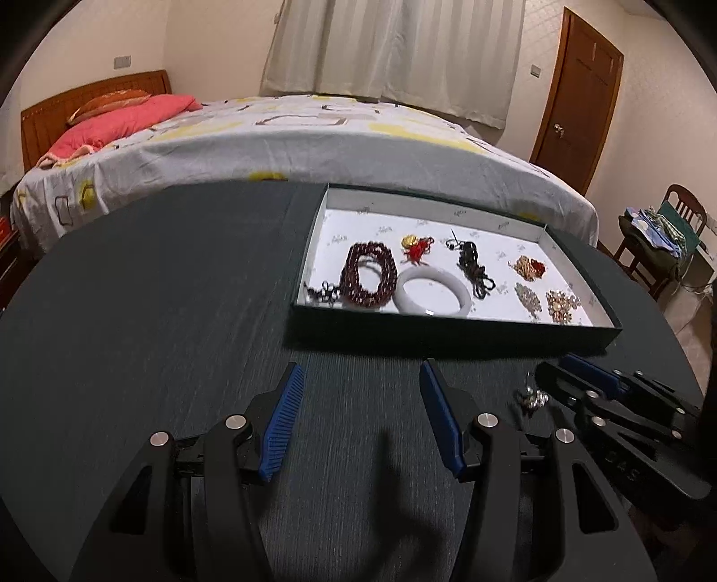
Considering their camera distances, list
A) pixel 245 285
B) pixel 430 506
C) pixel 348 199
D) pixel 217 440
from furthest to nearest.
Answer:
pixel 348 199, pixel 245 285, pixel 430 506, pixel 217 440

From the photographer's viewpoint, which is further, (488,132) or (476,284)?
(488,132)

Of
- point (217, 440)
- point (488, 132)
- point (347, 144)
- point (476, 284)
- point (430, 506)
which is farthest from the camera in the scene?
point (488, 132)

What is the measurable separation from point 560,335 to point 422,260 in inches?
6.15

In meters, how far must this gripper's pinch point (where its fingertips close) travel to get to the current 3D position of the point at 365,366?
0.051

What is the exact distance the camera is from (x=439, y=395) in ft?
0.292

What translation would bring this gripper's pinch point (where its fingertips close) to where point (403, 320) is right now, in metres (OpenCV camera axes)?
(0.026, -0.022, 0.040)

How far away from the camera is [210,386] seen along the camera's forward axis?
15.2 centimetres

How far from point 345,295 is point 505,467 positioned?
0.175m

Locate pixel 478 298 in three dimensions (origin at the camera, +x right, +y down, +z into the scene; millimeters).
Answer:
(111, -1, 244)

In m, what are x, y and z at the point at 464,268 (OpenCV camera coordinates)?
(0.107, -0.032, 0.273)

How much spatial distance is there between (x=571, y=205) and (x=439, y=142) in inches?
14.77

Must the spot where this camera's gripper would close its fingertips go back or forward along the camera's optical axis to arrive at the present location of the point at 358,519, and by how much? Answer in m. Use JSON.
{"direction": "back", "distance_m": 0.021}

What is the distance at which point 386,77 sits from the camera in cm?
132.8

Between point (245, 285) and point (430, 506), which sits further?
point (245, 285)

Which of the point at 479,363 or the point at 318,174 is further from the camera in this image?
the point at 318,174

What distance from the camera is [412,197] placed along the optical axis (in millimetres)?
326

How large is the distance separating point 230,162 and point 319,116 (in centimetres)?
33.7

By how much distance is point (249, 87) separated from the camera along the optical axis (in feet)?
4.403

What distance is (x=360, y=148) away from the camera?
45.7 cm

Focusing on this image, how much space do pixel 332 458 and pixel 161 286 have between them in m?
0.214

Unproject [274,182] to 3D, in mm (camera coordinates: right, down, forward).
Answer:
(-156, -207, 438)

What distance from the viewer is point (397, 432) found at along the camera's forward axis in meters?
0.149

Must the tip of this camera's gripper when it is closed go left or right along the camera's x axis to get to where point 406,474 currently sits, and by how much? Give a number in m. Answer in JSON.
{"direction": "right", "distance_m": 0.025}

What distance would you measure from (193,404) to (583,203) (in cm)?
82.8

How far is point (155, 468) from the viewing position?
4.6 cm

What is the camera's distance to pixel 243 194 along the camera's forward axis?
38.7cm
